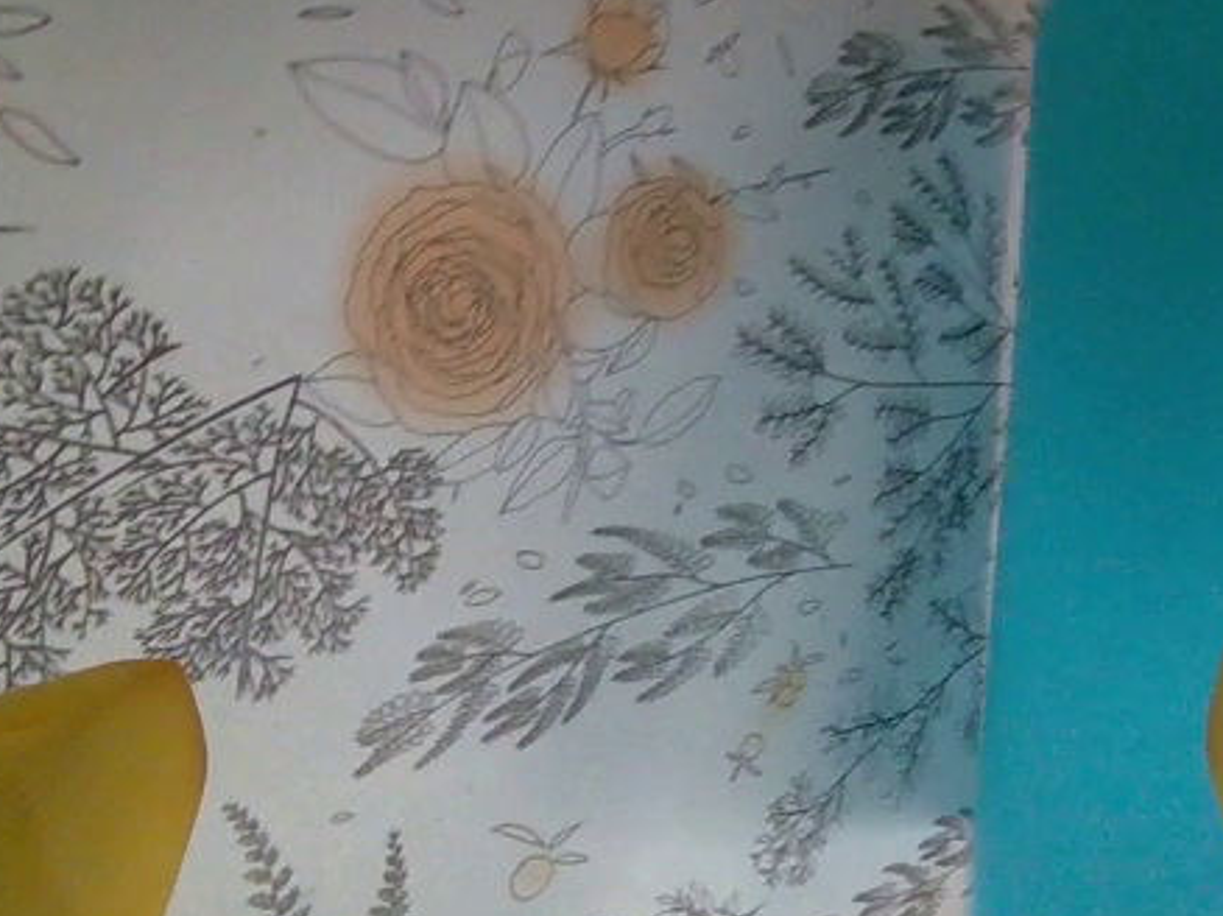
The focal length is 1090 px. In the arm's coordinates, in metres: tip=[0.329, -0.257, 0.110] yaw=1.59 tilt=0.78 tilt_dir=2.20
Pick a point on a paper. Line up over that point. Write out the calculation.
Paper: pixel (403, 110)
Spot straight below the gripper: (321, 520)
Offset right in the image ~ 0.014 m
Offset up in the image ~ 0.063 m
Image right, in the arm's axes = (cos(yaw), sin(yaw)) = (cos(1.59), sin(1.59)) = (-0.019, 1.000)
Image up, in the arm's axes = (-sin(yaw), cos(yaw)) = (-1.000, -0.019)
Move = offset right * image right + offset up * image up = 0.014 * (-0.019, 1.000) + 0.063 * (-1.000, -0.019) = (-0.063, 0.013) m
Target = tip + move = (0.329, -0.257) + (-0.063, 0.013) = (0.266, -0.244) m
Distance to move = sqrt((-0.063)**2 + 0.013**2) = 0.064 m
Lined up before the move (within 0.02 m)? 0.064 >= 0.02, so no
